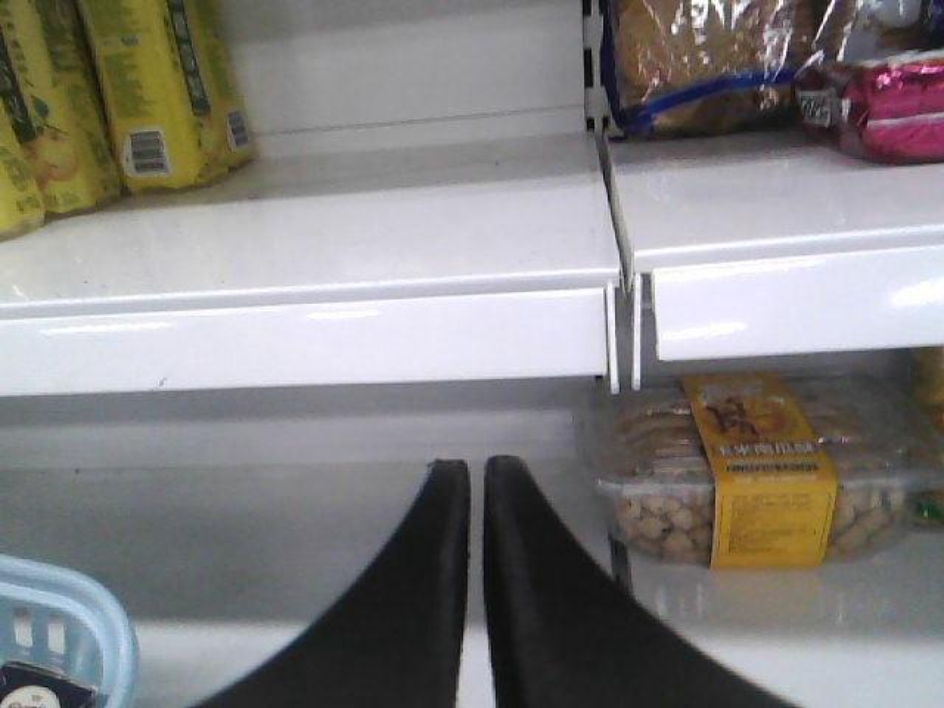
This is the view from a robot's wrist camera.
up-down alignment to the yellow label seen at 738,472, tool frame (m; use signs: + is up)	-0.184
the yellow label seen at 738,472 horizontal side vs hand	right
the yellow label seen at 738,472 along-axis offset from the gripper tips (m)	0.303
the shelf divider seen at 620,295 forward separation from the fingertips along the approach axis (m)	0.127
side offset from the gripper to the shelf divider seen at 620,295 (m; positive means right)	+0.051
